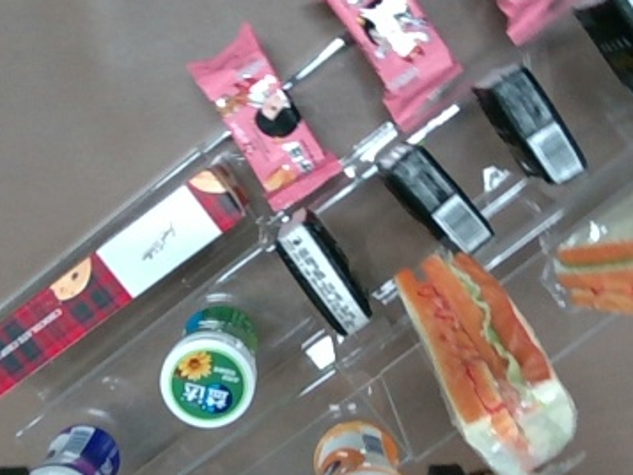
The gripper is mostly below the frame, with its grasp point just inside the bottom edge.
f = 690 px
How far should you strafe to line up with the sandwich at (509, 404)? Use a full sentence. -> For the fingers to line up with the sandwich at (509, 404), the hand should shift 11.3 cm to the right.
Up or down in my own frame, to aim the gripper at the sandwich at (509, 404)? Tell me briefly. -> It's down.
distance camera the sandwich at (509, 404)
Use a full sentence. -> In this image, the depth of the sandwich at (509, 404) is roughly 30.8 cm.
